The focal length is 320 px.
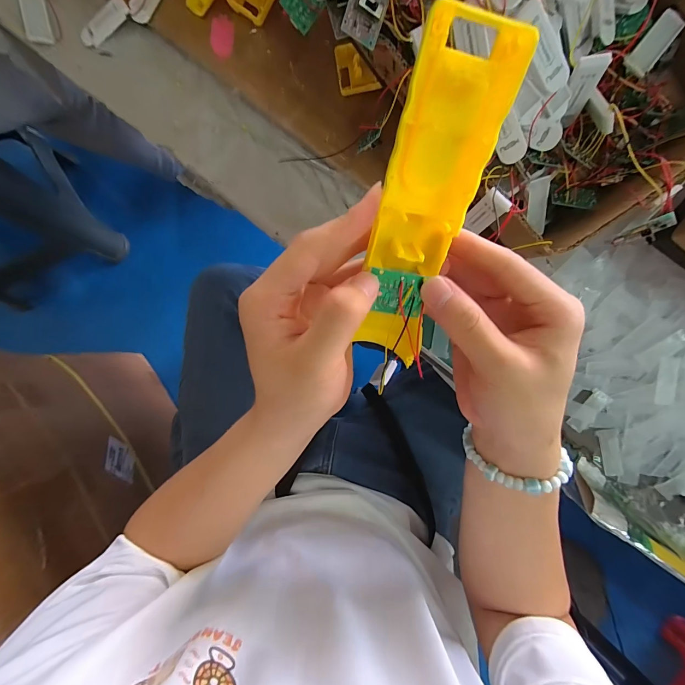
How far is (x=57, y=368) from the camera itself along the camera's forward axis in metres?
0.619

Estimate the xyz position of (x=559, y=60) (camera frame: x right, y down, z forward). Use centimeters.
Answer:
(15.2, -19.8, 21.8)

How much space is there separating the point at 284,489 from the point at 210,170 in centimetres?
36.1

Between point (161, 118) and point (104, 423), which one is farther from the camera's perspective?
point (104, 423)

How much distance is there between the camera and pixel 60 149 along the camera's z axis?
0.974m

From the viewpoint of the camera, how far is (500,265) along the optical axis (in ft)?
0.534

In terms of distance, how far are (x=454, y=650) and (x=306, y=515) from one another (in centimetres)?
17.6

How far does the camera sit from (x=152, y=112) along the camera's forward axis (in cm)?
32.0

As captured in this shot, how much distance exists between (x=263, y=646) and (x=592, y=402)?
1.183 feet

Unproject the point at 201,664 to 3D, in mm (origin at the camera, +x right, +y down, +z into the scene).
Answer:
(-81, 186, 194)

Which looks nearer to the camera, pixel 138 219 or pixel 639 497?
pixel 639 497

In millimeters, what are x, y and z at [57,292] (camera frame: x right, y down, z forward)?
(-920, -164, 1064)

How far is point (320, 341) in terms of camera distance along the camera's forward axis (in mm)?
147

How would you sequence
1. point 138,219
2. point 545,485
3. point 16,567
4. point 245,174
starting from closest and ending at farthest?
point 545,485
point 245,174
point 16,567
point 138,219

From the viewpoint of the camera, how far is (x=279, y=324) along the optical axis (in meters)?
0.158

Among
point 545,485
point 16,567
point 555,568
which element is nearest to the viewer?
point 545,485

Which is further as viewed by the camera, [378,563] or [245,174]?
[245,174]

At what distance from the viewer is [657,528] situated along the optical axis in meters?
0.342

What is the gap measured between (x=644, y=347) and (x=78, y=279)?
1385 mm

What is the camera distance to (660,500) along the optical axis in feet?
1.131

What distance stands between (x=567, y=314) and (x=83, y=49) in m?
0.504

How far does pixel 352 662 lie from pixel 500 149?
0.370 metres

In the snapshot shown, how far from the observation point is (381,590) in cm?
27.0
